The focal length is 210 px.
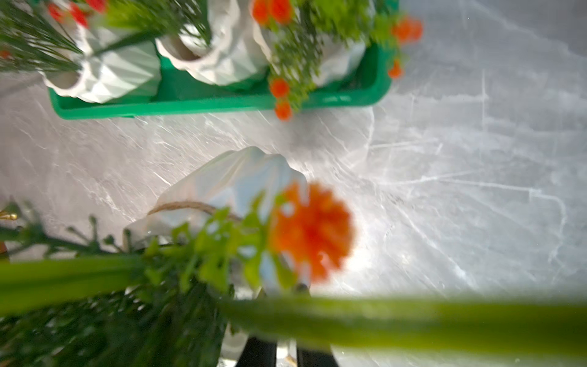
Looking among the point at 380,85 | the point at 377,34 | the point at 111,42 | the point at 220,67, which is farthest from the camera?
the point at 111,42

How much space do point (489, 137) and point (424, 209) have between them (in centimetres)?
8.4

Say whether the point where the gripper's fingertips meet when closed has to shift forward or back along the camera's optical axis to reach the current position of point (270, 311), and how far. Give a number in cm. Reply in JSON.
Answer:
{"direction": "back", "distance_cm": 1.9}

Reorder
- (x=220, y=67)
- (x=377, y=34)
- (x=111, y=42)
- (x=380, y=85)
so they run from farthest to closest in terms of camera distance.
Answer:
(x=111, y=42)
(x=220, y=67)
(x=380, y=85)
(x=377, y=34)

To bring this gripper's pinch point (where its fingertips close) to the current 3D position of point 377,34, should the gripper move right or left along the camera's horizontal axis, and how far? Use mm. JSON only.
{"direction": "right", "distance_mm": 38}

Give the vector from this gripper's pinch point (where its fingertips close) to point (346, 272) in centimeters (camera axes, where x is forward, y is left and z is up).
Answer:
(16.2, -7.4, -5.8)

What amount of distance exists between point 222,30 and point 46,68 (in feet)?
0.60

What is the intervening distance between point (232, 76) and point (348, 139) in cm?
13.1

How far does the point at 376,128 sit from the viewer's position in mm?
217

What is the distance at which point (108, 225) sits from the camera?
351 mm

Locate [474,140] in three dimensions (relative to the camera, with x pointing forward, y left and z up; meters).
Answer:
(0.197, -0.179, 0.035)

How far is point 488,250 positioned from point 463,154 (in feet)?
0.32

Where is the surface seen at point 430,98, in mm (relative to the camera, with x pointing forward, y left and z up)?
(199, -139, 73)

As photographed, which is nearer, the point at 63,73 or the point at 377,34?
the point at 377,34

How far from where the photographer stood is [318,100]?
0.17m

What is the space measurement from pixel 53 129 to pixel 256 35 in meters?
0.41

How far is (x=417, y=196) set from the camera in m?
0.22

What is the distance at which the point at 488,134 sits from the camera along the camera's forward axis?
19.3cm

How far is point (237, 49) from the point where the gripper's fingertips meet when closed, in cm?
17.0

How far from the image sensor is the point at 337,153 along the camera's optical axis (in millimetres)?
232

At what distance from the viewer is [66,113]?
0.24m

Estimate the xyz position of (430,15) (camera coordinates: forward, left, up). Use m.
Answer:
(0.187, -0.131, 0.139)

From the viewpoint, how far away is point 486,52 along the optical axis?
0.18 metres

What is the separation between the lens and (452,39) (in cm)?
18.6

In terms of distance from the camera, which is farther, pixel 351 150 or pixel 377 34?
pixel 351 150

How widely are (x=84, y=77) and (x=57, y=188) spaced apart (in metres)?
0.29
